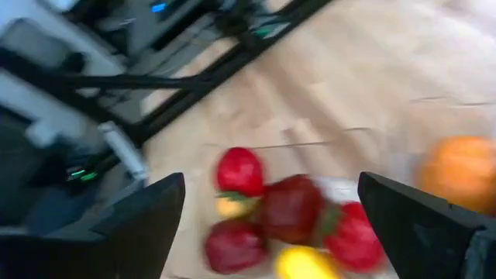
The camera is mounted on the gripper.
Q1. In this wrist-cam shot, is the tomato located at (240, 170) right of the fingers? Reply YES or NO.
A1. NO

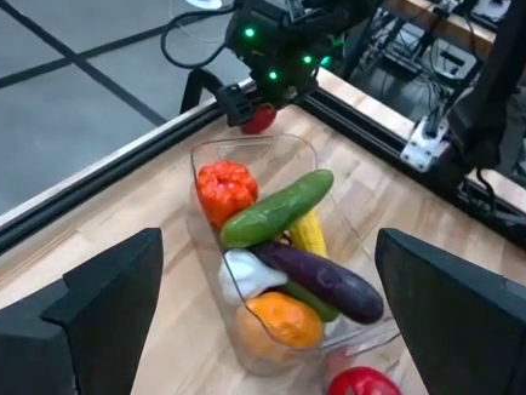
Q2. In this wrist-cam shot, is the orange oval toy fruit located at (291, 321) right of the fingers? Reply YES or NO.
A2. YES

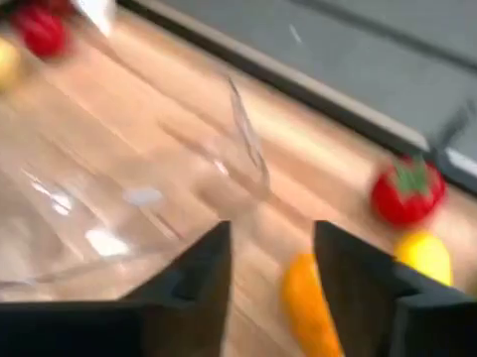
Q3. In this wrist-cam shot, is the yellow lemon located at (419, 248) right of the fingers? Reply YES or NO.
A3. YES

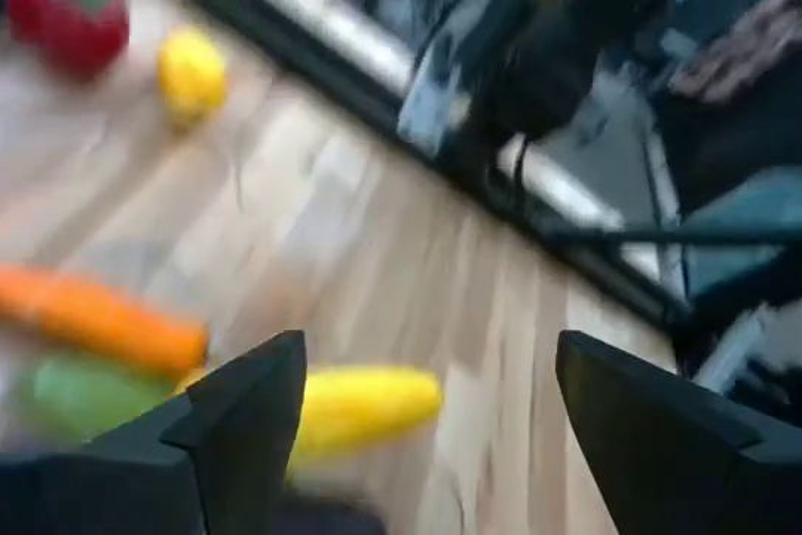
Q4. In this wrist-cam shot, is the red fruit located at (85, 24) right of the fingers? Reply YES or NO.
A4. NO

